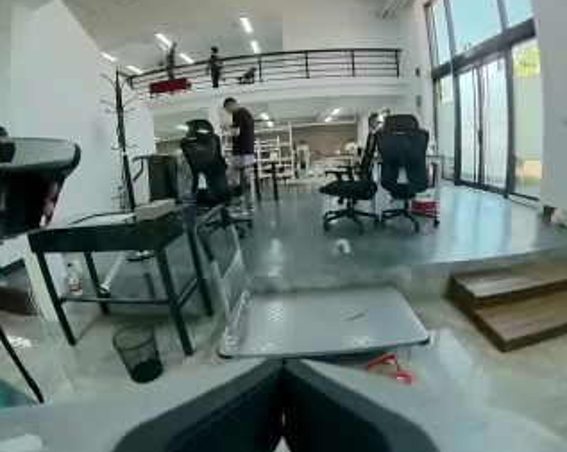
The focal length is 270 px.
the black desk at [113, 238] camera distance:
1.29 metres
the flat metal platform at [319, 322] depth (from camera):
1.47 metres
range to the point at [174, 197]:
4.37 metres
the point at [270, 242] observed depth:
2.59 metres
